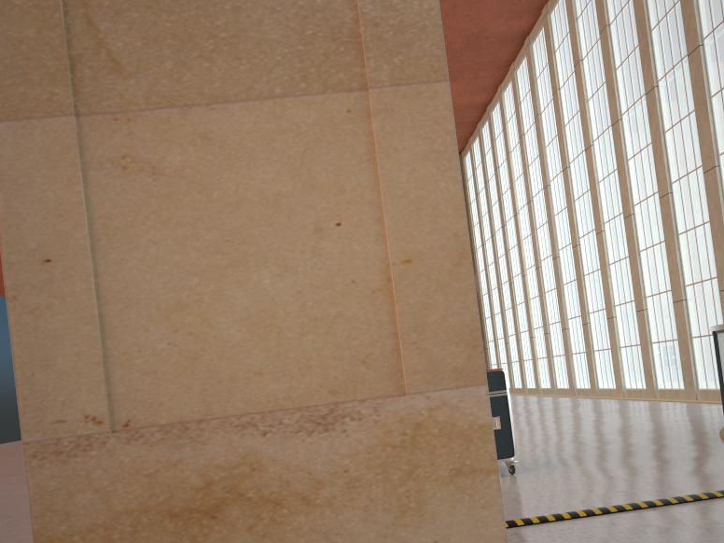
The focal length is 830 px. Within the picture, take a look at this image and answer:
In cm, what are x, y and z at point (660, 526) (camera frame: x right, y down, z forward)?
(260, 221, 690)

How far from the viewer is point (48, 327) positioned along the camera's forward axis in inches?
212

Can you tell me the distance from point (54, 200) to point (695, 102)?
2271 cm

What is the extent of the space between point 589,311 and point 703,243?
11444 mm

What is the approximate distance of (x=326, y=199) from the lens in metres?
5.60

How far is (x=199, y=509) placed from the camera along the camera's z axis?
526 centimetres

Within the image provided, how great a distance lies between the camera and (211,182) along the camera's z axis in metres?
5.59

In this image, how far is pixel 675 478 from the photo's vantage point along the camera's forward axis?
9341 mm

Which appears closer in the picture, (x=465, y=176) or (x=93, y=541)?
(x=93, y=541)

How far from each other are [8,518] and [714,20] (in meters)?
21.4

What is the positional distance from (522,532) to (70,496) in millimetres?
4119

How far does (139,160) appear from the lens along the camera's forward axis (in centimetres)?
559

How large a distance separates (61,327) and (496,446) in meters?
7.50

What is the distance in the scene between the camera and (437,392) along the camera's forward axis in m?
5.42

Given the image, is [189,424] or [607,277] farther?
[607,277]

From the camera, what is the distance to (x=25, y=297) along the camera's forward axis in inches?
213

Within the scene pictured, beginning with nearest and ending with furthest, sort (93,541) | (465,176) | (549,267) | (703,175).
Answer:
(93,541) → (703,175) → (549,267) → (465,176)

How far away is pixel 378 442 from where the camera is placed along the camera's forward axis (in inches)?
211

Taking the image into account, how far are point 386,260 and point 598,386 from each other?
32119mm

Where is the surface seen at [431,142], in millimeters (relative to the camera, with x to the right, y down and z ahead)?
(471, -863, 5657)

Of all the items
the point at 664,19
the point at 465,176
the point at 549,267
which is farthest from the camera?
the point at 465,176

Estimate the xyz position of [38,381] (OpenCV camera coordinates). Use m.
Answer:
(-2.06, 0.70, 5.33)

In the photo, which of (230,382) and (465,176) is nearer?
(230,382)
